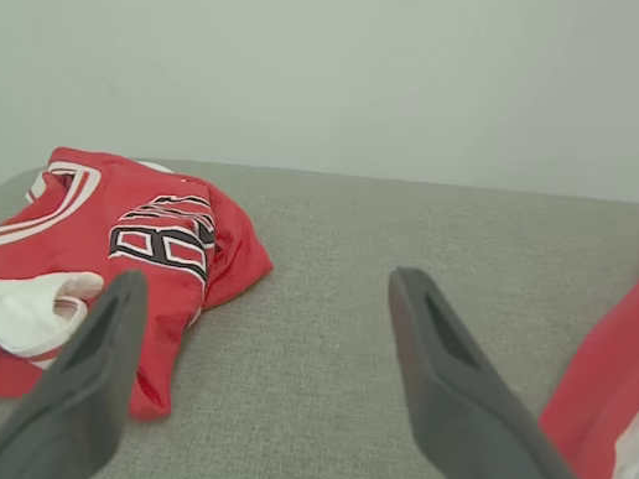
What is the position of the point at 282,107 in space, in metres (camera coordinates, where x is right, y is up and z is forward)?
(-0.040, 0.149, 0.690)

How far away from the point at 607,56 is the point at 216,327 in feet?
1.729

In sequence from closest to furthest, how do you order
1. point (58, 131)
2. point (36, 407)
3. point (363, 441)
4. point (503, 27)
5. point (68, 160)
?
point (36, 407)
point (363, 441)
point (68, 160)
point (503, 27)
point (58, 131)

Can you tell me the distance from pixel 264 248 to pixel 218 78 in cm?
35.9

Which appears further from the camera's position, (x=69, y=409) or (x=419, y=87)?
(x=419, y=87)

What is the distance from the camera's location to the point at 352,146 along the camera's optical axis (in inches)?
27.66

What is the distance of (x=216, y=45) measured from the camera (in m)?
0.669

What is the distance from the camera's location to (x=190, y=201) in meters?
0.347

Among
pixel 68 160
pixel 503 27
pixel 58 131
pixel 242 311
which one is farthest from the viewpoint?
pixel 58 131

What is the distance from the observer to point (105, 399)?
0.080m

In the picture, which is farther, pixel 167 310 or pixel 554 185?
pixel 554 185

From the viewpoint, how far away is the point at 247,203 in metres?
0.453

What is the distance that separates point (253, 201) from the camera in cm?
45.8

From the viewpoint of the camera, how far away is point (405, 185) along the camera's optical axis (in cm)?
50.1

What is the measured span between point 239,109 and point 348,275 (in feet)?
1.289

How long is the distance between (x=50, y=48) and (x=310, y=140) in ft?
1.056

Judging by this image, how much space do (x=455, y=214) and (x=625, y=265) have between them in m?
0.114

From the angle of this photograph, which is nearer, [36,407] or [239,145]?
[36,407]

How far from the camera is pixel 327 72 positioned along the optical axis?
0.670 m

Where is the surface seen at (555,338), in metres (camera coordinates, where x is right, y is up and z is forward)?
(0.120, -0.051, 0.314)

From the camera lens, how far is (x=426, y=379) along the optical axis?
8.6 cm

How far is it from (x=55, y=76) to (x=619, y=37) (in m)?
0.613

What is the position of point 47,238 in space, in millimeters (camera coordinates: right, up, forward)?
(-156, 1, 336)
